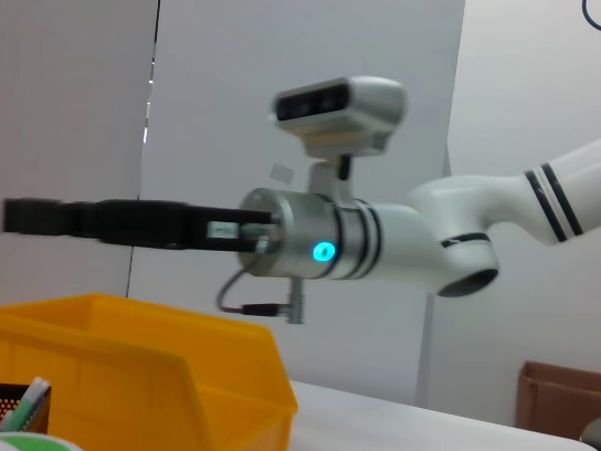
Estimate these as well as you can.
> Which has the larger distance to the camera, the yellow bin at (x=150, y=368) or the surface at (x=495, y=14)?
surface at (x=495, y=14)
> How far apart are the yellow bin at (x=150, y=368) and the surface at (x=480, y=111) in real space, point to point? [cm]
233.7
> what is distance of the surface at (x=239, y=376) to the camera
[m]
0.571
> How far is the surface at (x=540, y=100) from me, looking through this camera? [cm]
255.3
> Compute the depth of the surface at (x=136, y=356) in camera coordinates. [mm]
455
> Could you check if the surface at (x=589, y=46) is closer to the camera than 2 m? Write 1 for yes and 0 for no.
0
